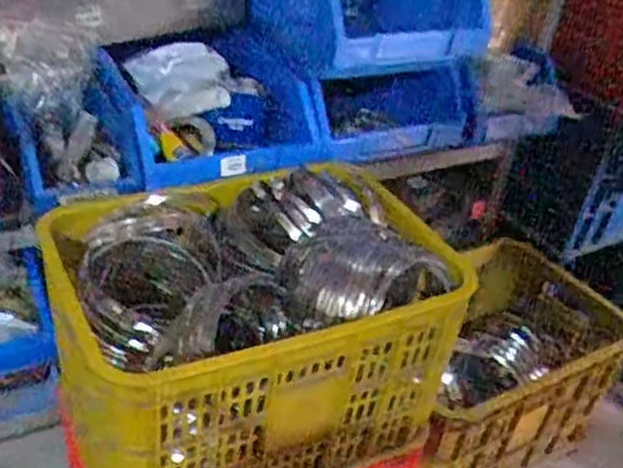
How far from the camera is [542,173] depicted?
1616mm

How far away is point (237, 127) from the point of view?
3.884 ft

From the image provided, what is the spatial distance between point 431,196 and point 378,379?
0.762 m

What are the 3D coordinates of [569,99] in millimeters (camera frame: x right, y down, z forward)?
(440, -228, 1263)

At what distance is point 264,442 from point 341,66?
622mm

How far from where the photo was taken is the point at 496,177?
5.287 feet

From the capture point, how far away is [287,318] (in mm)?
956

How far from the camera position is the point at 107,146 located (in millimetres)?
1115

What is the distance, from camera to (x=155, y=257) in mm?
978

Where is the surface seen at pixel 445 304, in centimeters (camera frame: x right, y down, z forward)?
(17.5, 9.3, 95.3)

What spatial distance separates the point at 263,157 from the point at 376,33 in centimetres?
27.5

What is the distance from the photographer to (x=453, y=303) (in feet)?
3.158

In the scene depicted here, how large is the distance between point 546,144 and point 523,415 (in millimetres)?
532

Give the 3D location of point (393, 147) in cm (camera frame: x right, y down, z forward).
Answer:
(15.5, -16.3, 138.3)

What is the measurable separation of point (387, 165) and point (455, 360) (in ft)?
1.339

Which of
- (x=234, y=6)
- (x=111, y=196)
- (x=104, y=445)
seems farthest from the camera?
(x=234, y=6)

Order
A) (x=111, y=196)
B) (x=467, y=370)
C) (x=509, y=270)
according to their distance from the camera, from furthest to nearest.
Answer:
(x=509, y=270) → (x=467, y=370) → (x=111, y=196)

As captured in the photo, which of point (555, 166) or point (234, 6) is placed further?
point (555, 166)

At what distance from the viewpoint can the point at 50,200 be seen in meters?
1.078

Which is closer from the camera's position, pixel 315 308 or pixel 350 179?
pixel 315 308

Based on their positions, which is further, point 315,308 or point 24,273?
point 24,273

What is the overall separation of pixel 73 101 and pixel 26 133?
0.087 meters

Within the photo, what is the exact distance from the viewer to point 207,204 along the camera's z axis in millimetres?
1004
